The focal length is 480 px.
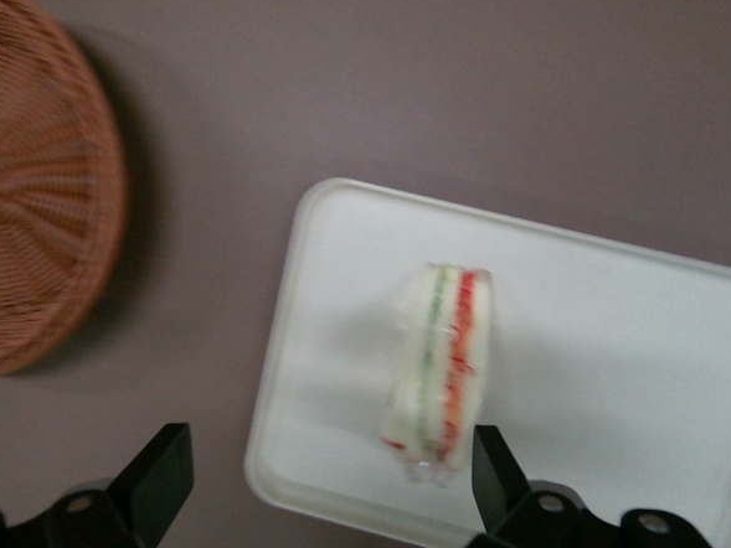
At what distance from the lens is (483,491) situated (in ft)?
0.434

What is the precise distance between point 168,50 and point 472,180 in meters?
0.253

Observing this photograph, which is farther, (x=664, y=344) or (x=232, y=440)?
(x=232, y=440)

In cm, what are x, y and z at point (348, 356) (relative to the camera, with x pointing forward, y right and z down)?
(37.7, -1.4, 6.5)

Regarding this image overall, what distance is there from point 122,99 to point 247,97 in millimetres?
101

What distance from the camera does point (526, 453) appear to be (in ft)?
1.214

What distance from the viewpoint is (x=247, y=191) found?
0.375 m

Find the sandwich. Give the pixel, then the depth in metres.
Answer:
(442,372), 0.342 metres

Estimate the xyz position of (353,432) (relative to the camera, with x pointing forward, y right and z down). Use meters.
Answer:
(0.383, -0.010, 0.126)

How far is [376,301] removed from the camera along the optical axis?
0.371 m

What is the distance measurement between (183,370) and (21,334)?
12.0 cm

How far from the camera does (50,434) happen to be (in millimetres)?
415

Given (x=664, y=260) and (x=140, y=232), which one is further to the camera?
(x=140, y=232)

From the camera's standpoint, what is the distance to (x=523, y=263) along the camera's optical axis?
1.171ft

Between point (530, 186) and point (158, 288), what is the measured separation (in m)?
0.301

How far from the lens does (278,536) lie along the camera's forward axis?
40.1 centimetres

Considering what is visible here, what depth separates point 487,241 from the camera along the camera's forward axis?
0.358 meters
